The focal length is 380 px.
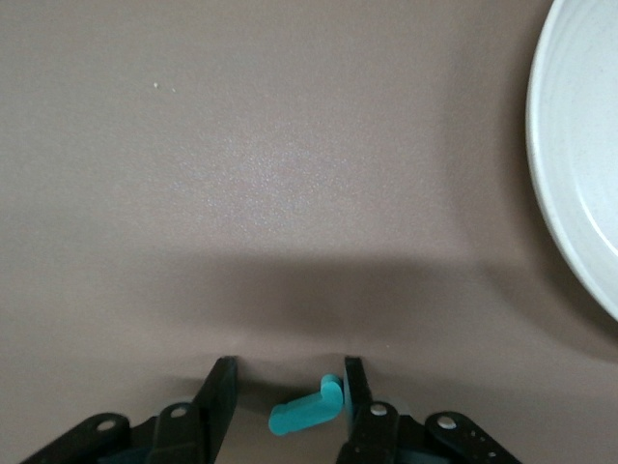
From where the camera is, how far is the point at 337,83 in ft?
0.512

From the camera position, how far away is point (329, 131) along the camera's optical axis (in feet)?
0.514

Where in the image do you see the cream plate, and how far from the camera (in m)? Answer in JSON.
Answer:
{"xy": [579, 174], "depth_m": 0.151}

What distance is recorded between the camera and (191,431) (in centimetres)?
10.3

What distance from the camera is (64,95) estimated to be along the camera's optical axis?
0.156 meters

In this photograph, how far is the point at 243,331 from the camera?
0.158 meters

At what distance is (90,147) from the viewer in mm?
157

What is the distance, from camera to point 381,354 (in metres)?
0.158

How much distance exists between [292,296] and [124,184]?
3.35 inches

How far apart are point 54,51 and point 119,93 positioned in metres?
0.032

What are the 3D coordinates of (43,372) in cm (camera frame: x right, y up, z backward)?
(-11.4, -5.8, -15.8)

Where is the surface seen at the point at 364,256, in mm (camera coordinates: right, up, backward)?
(22, -9, -158)

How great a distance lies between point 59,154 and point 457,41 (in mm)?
174

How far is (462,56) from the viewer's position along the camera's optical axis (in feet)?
0.511

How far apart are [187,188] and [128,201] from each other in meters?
0.026
